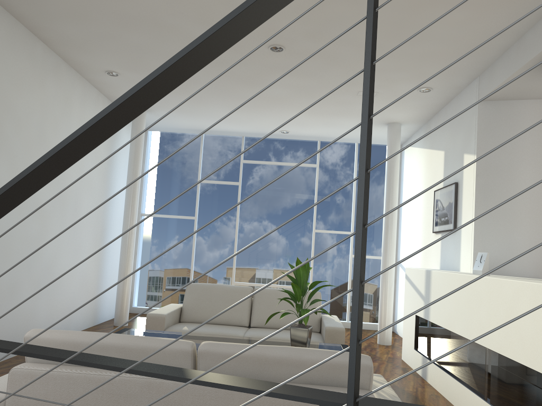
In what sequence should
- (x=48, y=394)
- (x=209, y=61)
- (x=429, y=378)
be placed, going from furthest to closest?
1. (x=429, y=378)
2. (x=48, y=394)
3. (x=209, y=61)

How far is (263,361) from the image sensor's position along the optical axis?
1.66m

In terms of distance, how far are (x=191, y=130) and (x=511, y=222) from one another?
399 centimetres

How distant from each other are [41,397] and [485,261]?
2.69 m

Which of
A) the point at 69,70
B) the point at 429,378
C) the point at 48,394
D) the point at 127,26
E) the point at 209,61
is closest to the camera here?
the point at 209,61

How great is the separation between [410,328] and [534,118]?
1.97m

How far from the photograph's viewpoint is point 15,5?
3.07 meters

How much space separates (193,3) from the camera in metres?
2.91

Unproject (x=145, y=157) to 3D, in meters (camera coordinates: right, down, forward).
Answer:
(-1.66, -0.76, 6.21)

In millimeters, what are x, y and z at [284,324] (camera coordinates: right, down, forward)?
(120, 977, 4179)

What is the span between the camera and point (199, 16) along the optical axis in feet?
10.0

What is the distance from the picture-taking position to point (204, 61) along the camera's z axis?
2.16ft

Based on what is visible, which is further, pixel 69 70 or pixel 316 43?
pixel 69 70

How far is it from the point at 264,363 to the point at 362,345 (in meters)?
3.45

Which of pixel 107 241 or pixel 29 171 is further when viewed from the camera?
pixel 107 241

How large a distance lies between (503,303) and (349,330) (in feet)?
11.6

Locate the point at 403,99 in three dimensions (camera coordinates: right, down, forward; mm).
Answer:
(1240, -1083, 4389)

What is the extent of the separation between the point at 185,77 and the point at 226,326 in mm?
3639

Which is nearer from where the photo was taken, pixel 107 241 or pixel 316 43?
pixel 316 43

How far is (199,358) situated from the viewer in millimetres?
1675

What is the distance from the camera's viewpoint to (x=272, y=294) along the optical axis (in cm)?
433

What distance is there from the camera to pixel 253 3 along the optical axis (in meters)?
0.60

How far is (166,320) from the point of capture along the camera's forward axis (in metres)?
3.84
